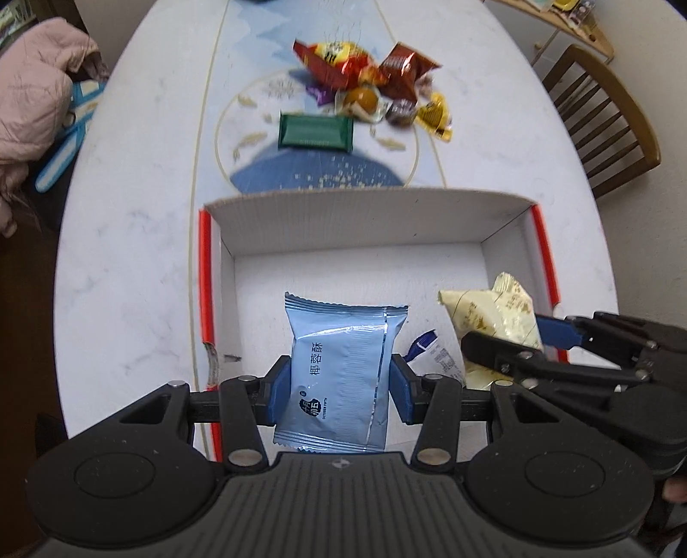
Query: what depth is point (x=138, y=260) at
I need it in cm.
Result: 29.7 cm.
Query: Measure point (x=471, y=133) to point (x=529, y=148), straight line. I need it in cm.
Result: 11.0 cm.
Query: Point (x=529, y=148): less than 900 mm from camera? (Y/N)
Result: Y.
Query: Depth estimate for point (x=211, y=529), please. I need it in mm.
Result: 39 mm.
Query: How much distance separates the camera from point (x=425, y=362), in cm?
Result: 29.6 cm.
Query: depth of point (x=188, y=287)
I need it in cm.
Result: 29.9 cm.
